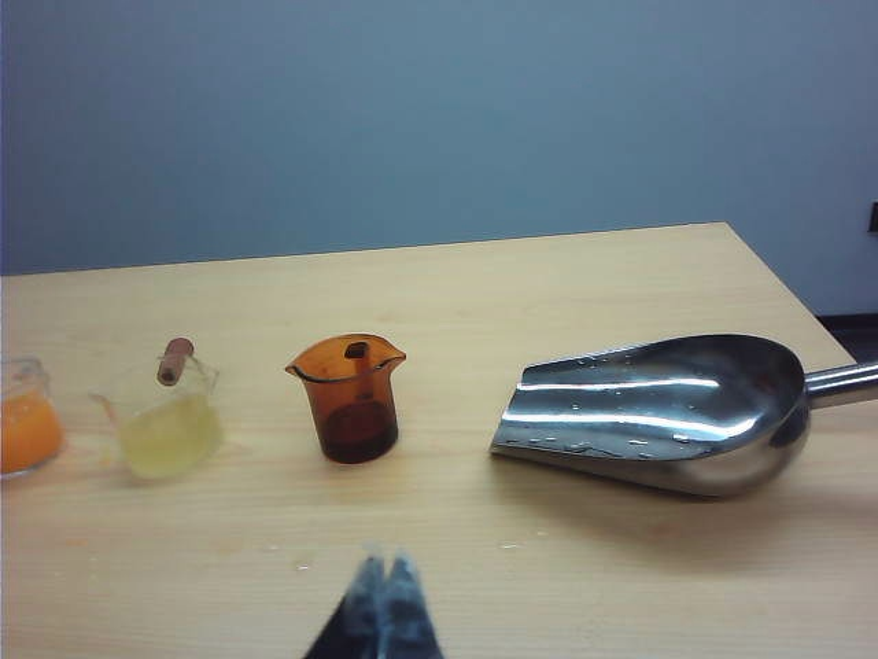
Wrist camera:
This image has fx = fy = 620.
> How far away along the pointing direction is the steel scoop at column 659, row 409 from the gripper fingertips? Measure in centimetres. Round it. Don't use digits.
Twenty-two centimetres.
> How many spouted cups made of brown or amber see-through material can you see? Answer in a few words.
Just one cup.
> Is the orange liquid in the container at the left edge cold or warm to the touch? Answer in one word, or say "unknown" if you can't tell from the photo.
Unknown
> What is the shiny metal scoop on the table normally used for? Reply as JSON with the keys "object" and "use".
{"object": "metal scoop", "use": "scooping up and transferring loose material such as ice, flour or grain"}
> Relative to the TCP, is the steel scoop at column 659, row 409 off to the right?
Yes.
